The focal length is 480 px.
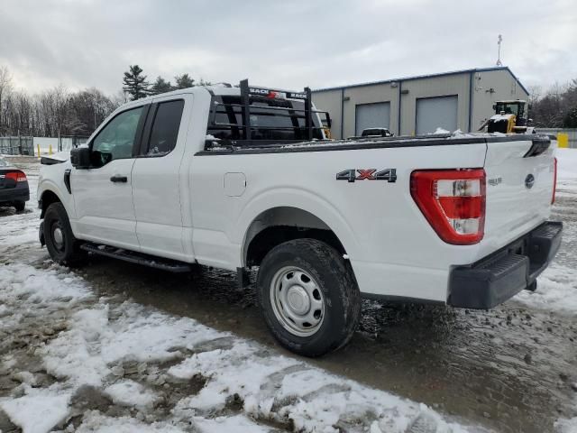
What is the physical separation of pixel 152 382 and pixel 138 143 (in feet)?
8.16

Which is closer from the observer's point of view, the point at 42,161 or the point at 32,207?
the point at 42,161

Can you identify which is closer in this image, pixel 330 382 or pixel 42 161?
pixel 330 382

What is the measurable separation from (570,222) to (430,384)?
709 cm

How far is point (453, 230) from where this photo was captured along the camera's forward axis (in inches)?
104

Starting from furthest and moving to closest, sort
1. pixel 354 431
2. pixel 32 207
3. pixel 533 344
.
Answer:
pixel 32 207, pixel 533 344, pixel 354 431

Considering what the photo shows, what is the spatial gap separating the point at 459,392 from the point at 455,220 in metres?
1.14

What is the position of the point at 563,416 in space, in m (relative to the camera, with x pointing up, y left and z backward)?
(-1.14, -1.56, -2.73)

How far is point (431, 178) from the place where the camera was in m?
2.65

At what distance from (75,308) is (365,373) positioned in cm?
287

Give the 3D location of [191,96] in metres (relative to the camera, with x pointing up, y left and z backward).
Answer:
(1.09, 0.88, -4.35)

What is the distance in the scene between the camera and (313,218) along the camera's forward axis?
3.51 m

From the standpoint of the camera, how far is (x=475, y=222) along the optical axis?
2.67 metres

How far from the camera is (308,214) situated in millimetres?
3516

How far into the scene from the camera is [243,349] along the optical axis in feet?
11.8

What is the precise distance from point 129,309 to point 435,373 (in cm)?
279

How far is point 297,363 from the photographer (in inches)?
133

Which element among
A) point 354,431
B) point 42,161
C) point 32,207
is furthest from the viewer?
point 32,207

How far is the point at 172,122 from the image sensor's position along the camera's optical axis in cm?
443

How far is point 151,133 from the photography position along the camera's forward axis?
464cm

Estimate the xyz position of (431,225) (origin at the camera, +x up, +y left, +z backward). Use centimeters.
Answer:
(-5, -80, -270)

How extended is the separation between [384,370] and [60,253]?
14.9 feet

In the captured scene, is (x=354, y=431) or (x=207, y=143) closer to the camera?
(x=354, y=431)
